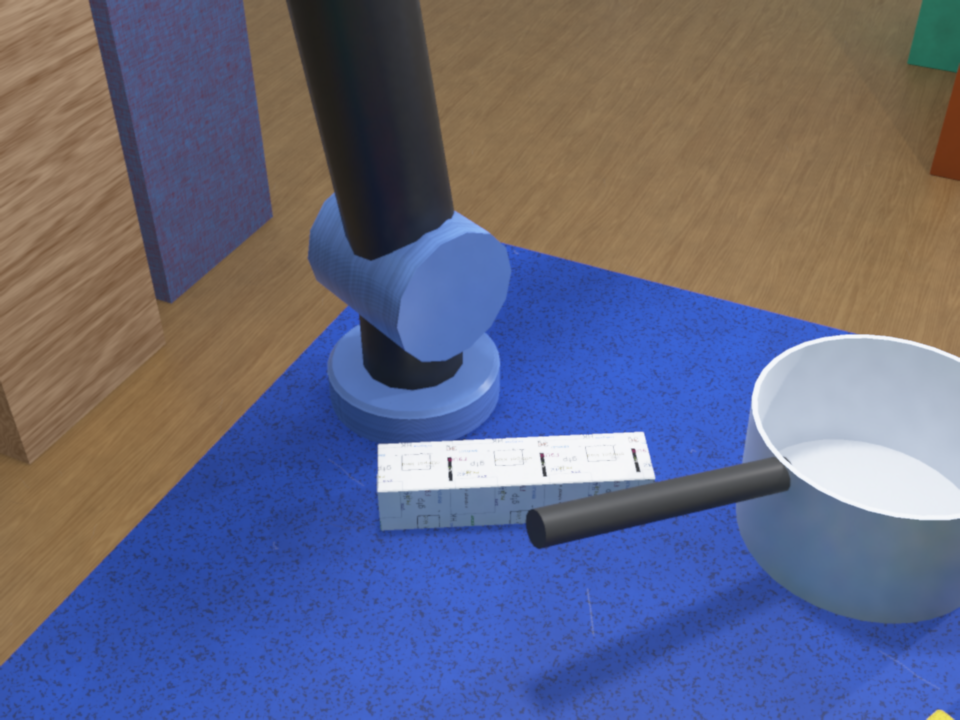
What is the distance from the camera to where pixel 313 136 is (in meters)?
2.615

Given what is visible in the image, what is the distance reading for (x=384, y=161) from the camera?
696 mm

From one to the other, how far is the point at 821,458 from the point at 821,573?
13.5 centimetres

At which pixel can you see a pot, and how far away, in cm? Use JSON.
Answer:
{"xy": [851, 446], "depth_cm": 81.9}

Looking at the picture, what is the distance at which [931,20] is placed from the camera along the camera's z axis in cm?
280.9

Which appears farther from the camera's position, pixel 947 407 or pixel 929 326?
pixel 929 326

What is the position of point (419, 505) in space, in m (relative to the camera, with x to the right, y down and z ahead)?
(-0.040, 0.096, 0.751)

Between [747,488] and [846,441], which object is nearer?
[747,488]

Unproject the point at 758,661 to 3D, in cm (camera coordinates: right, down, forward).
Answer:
(16.6, 18.0, 68.1)

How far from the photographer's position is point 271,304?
2.108 m

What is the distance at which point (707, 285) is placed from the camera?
214.8 cm

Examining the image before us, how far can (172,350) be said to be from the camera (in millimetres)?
2003

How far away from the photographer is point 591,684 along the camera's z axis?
2.194 ft

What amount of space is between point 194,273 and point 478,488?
152.0 centimetres

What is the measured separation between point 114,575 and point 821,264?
1746 millimetres

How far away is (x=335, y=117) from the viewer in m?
0.679

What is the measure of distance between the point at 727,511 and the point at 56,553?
117.3cm

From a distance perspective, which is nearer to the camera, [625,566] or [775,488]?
[775,488]
